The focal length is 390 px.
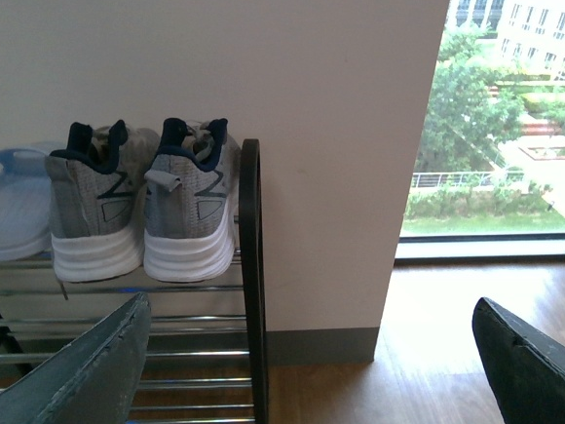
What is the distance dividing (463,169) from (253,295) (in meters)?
0.923

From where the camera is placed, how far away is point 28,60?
46.7 cm

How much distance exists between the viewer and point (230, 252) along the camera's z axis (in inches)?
15.73

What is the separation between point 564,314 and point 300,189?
90.4 centimetres

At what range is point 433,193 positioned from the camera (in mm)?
1127

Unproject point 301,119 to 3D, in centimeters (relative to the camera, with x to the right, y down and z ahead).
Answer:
(2.6, -12.4, 52.6)

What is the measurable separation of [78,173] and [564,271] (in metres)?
1.353

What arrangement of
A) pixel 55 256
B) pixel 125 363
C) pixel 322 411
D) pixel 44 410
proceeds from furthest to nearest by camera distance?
pixel 322 411 > pixel 55 256 > pixel 125 363 > pixel 44 410

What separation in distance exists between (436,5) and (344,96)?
0.481 feet

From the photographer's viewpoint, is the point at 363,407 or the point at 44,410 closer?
the point at 44,410

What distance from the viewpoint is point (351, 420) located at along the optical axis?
0.780 meters

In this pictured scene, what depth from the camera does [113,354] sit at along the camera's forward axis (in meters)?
0.078

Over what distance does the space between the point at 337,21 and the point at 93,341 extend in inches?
18.71

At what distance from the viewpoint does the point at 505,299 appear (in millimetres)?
1067

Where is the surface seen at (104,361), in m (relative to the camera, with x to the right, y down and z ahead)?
(-0.035, 0.030, 0.075)

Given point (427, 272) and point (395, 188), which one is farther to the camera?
point (427, 272)

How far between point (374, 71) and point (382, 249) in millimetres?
294

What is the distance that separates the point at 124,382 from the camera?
3.31 inches

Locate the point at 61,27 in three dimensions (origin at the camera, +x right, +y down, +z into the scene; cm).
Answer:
(-25.9, -21.6, 45.5)

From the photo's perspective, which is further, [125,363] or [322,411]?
[322,411]

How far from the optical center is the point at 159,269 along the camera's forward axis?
1.187 ft

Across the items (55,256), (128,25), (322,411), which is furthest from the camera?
(322,411)

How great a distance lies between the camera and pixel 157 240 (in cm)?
35.6
